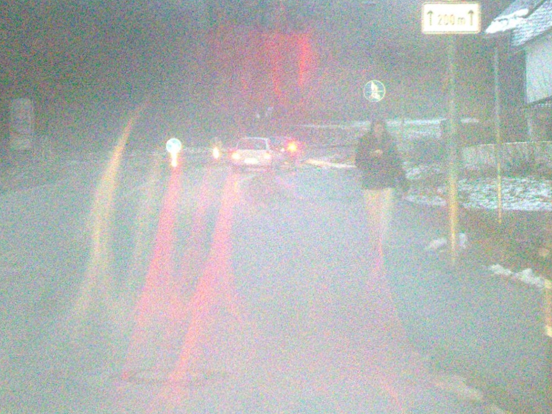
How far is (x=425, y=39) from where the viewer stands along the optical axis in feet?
66.0

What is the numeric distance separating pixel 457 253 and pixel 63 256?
76.6 feet

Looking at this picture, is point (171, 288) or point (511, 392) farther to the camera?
point (171, 288)

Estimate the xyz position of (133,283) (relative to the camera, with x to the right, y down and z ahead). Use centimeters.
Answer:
(-146, 78, 1977)

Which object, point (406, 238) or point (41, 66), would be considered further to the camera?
point (41, 66)

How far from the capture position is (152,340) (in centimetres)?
1463

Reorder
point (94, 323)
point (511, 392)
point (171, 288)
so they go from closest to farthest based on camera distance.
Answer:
point (511, 392) → point (94, 323) → point (171, 288)

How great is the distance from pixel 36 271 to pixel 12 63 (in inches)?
192

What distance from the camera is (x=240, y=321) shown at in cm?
1605

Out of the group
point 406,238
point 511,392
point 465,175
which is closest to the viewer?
point 511,392

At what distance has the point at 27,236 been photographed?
1764 inches

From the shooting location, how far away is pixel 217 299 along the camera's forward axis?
18.0 meters

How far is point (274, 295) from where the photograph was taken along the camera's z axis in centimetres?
1863

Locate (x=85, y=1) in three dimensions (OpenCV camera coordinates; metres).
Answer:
(-4.44, -4.75, 44.61)

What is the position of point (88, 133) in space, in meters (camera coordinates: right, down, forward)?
(-4.38, -1.70, 44.87)

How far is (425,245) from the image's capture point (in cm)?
2045

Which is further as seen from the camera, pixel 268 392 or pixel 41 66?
pixel 41 66

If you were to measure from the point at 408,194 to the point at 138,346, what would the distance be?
942cm

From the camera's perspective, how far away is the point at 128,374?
12.6m

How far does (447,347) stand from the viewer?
13.1 m

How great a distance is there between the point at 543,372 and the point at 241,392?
1.84 meters

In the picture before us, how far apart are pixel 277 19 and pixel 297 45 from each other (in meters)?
0.36

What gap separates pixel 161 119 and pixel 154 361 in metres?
65.3
